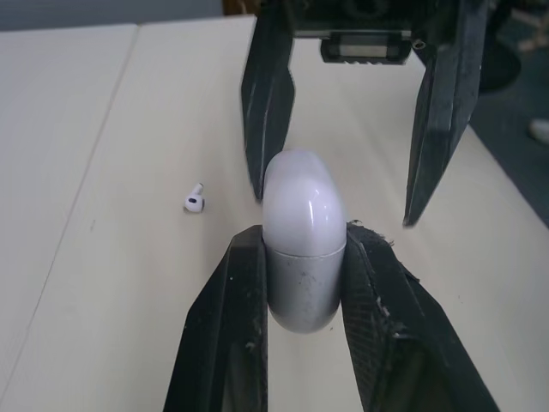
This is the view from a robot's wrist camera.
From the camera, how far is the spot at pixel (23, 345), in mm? It's about 220 millimeters away.
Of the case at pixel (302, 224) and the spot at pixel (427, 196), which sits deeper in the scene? Probably the spot at pixel (427, 196).
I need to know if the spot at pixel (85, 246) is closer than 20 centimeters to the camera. no
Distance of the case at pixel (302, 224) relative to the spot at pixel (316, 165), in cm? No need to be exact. Straight line: 2 centimeters.
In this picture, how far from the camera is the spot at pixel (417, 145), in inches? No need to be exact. I'd say 4 inches.
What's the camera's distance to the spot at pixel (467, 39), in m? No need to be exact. The depth is 0.10 meters.
